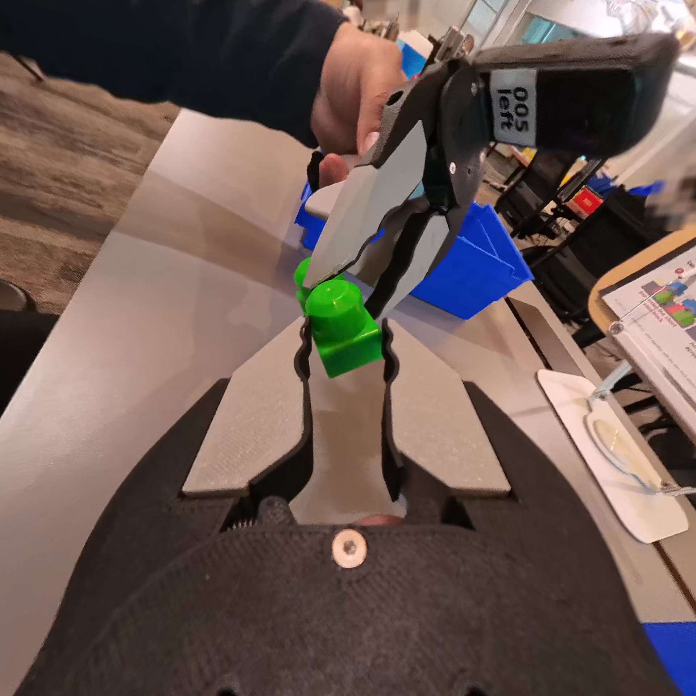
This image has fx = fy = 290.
**Question:** From this vantage point, how far off is the spot at [162, 10]?
**Answer:** 184mm

**Question:** Tell me the distance from the camera to the spot at [370, 654].
**Answer:** 39mm

**Question:** How far is the spot at [664, 136] from me, looking through this camera?
**Answer:** 4853mm

**Question:** Quick one: depth of the spot at [31, 318]?
**Answer:** 334mm

**Question:** I'd like to know the distance between the spot at [664, 136] and the spot at [370, 654].
**Answer:** 7965mm

**Question:** What's the as-the-crow-flies distance from the spot at [550, 177] to the spot at [31, 318]?
**Answer:** 3182mm

**Question:** Camera distance of the spot at [321, 157]?
**Answer:** 223mm

